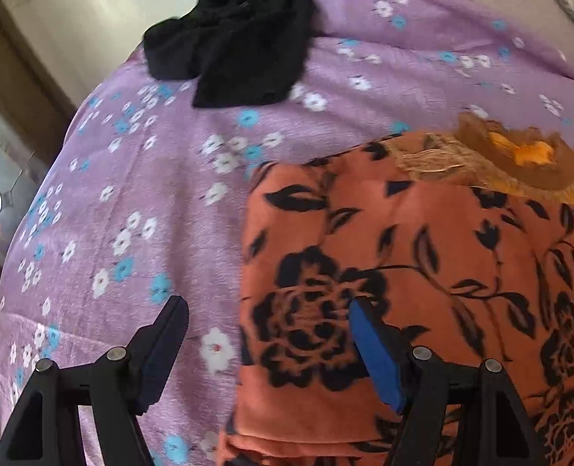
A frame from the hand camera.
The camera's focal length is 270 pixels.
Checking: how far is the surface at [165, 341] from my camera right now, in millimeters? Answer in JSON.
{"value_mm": 84}

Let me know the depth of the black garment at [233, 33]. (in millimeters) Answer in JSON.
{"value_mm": 258}

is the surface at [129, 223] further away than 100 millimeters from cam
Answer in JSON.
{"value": true}

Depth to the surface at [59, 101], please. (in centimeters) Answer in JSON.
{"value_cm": 56.5}

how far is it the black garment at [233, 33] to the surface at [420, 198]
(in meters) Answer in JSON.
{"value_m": 0.285}

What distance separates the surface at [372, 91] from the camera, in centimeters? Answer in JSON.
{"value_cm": 24.8}

